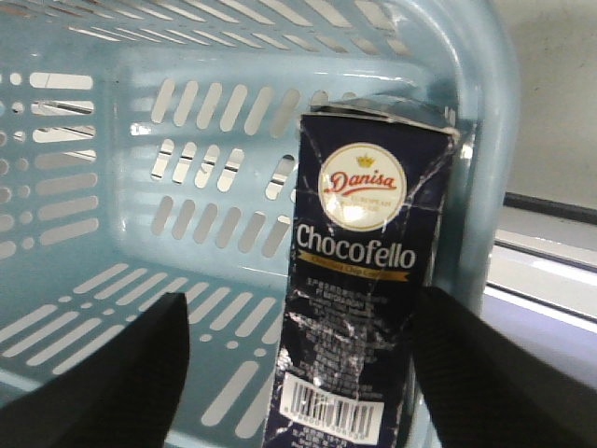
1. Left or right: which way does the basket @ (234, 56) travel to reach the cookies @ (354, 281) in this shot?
Right.
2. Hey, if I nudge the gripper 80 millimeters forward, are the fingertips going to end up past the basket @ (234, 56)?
Nope.
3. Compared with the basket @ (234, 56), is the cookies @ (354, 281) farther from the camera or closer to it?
Closer.
